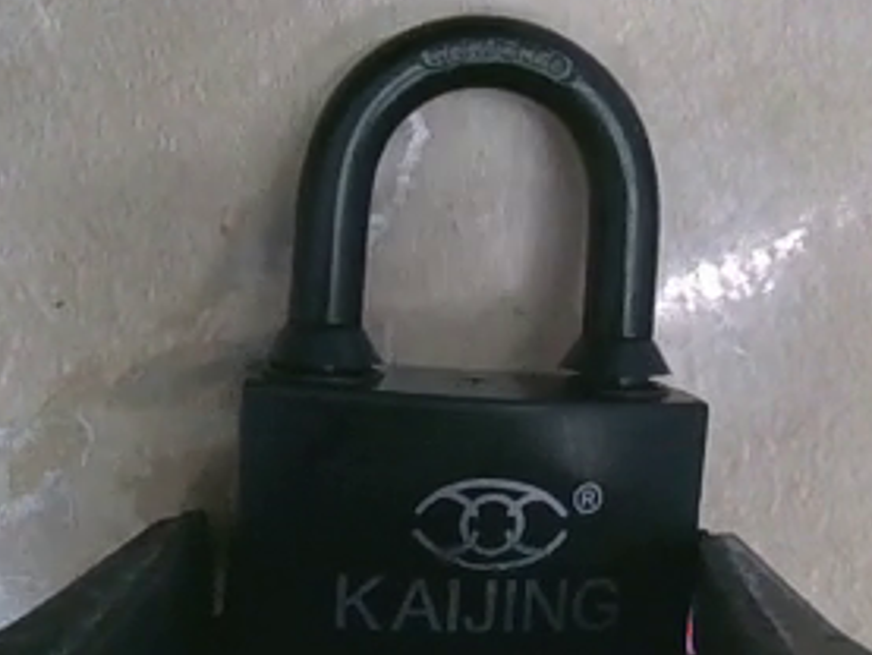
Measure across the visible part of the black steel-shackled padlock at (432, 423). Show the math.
True size ≈ 5.0 cm
Opposite edges: (244, 414), (703, 436)
Apparent size = √((703 - 244)² + (436 - 414)²) = 460 px
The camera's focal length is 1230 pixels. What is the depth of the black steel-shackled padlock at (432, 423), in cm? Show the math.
Depth = focal length × true size / apparent size = 1230 × 5.0 / 460 = 13.4 cm
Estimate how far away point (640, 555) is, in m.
0.14
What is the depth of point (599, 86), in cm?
14.1
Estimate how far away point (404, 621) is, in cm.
12.9
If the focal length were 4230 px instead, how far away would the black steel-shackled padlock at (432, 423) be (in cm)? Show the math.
Depth = focal length × true size / apparent size = 4230 × 5.0 / 460 = 46.0 cm
